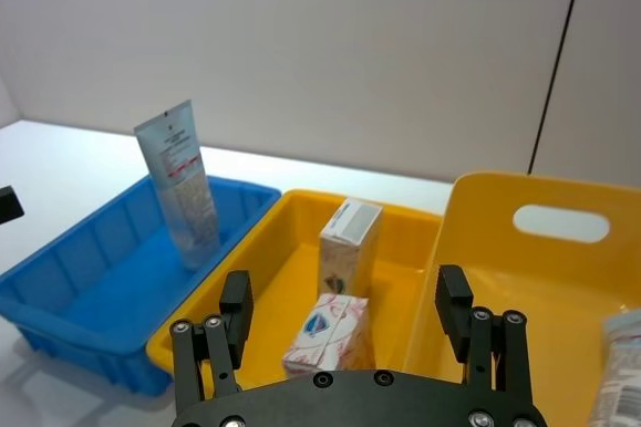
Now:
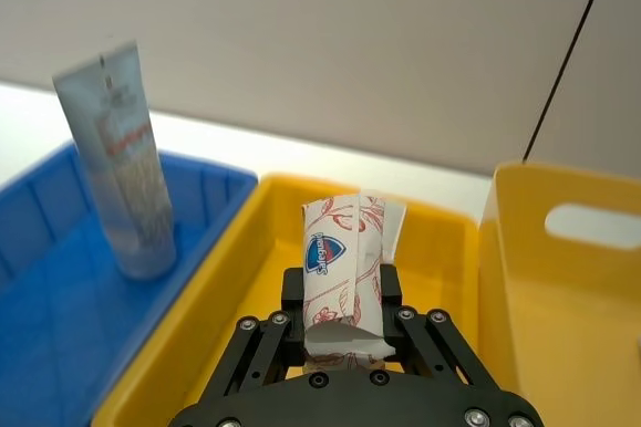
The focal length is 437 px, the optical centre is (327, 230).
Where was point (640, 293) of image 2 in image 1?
[609, 284]
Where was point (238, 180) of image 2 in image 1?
[267, 195]
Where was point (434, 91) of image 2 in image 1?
[435, 118]
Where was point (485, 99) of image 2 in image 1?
[480, 122]
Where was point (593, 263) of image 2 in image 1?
[563, 257]
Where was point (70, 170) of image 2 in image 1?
[150, 192]
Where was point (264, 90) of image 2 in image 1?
[298, 126]
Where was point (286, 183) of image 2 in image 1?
[303, 196]
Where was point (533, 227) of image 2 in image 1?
[502, 225]
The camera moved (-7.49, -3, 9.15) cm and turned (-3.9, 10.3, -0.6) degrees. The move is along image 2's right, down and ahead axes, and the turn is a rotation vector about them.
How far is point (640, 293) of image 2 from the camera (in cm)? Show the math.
Same point in image 1: (609, 284)
Lens distortion: small
Corrected for the turn = (609, 284) rotated by (3.9, -10.3, 0.6) degrees = (507, 253)
Disparity in x = 507 − 640 = -133 px
Pixels from centre = 507 − 327 = 180 px
Depth = (focal length × move right − pixels from centre × move ahead) / disparity = (437 × (-7.49) − 180 × 9.15) / (-133) = (-3273.13 − 1647) / (-133) = -4920.13 / (-133) = 37.0 cm
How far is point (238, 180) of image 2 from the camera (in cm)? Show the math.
Same point in image 1: (267, 195)
Lens distortion: small
Corrected for the turn = (267, 195) rotated by (3.9, -10.3, 0.6) degrees = (184, 162)
Disparity in x = 184 − 238 = -54 px
Pixels from centre = 184 − 327 = -143 px
Depth = (focal length × move right − pixels from centre × move ahead) / disparity = (437 × (-7.49) − (-143) × 9.15) / (-54) = (-3273.13 − (-1308.45)) / (-54) = -1964.68 / (-54) = 36.4 cm
